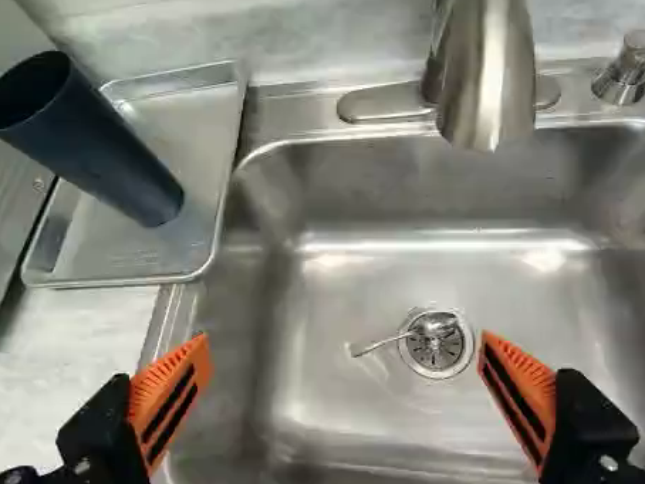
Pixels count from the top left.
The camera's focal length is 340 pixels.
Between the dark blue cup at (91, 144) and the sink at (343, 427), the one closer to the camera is the dark blue cup.
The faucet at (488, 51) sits 17 cm from the camera.
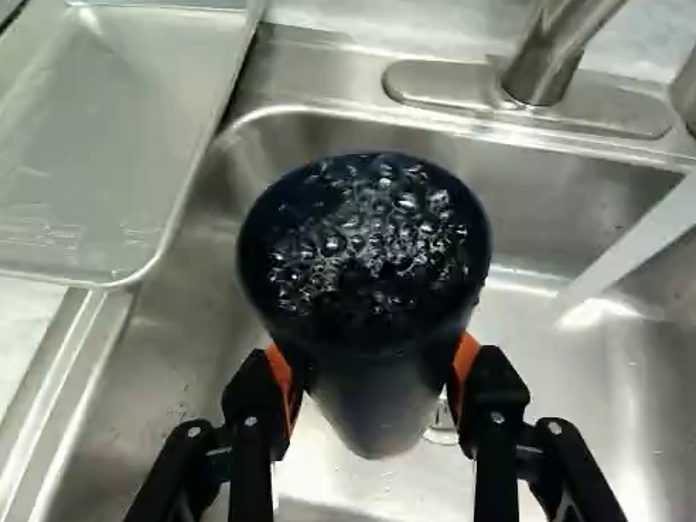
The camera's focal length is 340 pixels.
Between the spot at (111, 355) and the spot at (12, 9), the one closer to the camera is the spot at (111, 355).
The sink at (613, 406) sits 38 cm from the camera.
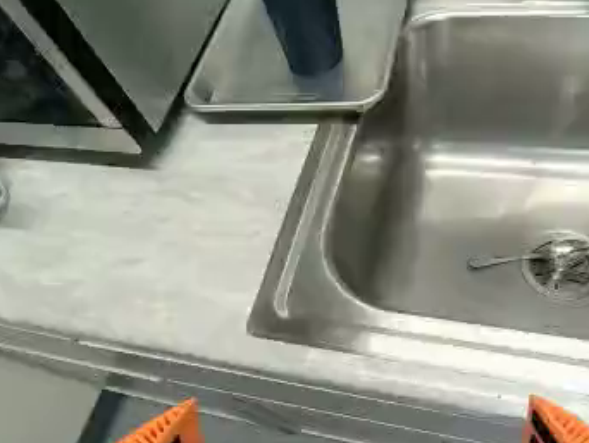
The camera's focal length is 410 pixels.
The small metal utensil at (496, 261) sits 56 cm from the camera.
